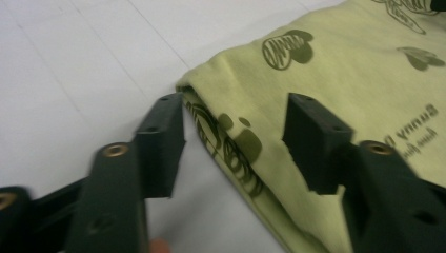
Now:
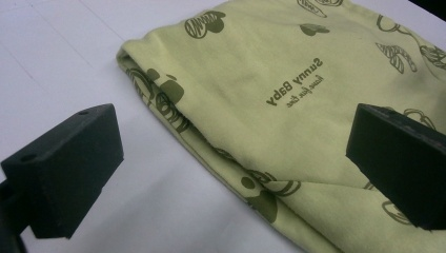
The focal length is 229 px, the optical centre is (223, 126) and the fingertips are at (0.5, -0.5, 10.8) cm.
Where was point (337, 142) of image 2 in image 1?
out of view
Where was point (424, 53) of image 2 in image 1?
out of view
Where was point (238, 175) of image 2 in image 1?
out of view
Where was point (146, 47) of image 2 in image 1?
[214, 79]
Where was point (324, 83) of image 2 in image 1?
[437, 140]
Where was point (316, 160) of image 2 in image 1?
out of view
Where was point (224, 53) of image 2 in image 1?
[312, 92]
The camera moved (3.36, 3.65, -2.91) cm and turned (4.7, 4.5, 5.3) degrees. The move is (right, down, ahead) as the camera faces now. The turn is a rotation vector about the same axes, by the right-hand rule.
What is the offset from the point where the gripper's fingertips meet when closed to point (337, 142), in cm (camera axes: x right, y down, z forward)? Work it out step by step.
Same point in image 1: out of view, so can't triangulate
Depth by eye: about 13.3 cm
Right of the camera = (x - centre x) * depth / focal length = (337 - 223) * 13.3 / 229 = 6.6 cm
Down from the camera = (y - centre y) * depth / focal length = (142 - 126) * 13.3 / 229 = 0.9 cm
From the fingertips = (right, down, depth) - fingertips = (6.6, 0.9, 13.3) - (0.5, -0.5, 10.8) = (6.1, 1.4, 2.5) cm
Between the fingers? no
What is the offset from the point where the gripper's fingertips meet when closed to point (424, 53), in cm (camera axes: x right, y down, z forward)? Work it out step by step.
Same point in image 1: out of view, so can't triangulate
Depth by eye: about 20.9 cm
Right of the camera: about 18.5 cm
Down from the camera: about -6.8 cm
From the fingertips = (right, down, depth) - fingertips = (18.5, -6.8, 20.9) - (0.5, -0.5, 10.8) = (18.0, -6.3, 10.1) cm
Between the fingers? no
